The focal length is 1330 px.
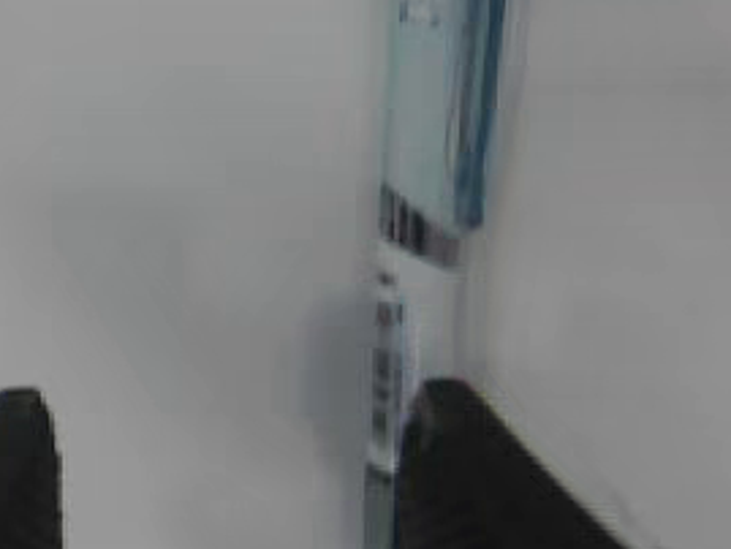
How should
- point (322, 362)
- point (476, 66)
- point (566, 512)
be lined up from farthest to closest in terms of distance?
point (322, 362), point (476, 66), point (566, 512)

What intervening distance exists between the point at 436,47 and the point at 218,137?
3.6 cm

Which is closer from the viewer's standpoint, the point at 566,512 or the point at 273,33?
the point at 566,512

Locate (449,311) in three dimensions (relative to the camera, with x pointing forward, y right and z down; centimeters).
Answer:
(19.3, 1.2, 0.5)

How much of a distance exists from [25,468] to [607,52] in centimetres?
11.7

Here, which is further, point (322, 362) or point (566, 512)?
point (322, 362)

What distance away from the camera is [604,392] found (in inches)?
8.02

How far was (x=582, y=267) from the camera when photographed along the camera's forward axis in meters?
0.199

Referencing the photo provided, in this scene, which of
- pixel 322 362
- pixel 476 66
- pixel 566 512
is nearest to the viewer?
pixel 566 512

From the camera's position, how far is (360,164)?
0.196m

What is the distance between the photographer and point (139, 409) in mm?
209

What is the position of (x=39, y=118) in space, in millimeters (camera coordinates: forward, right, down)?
(196, -49, -23)

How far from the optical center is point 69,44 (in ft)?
0.633

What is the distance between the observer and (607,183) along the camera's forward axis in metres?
0.195

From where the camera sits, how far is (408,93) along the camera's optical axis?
0.183 m

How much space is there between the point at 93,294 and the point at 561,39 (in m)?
0.080

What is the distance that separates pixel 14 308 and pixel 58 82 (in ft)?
0.120

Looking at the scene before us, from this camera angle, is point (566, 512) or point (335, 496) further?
point (335, 496)

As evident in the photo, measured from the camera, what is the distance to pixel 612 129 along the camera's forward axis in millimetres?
193

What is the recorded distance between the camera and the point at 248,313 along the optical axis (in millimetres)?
203

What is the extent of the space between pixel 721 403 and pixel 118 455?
9.1 cm

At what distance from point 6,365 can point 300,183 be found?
5.6 centimetres

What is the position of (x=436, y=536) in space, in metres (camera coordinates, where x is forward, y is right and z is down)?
(0.104, 0.005, 0.020)
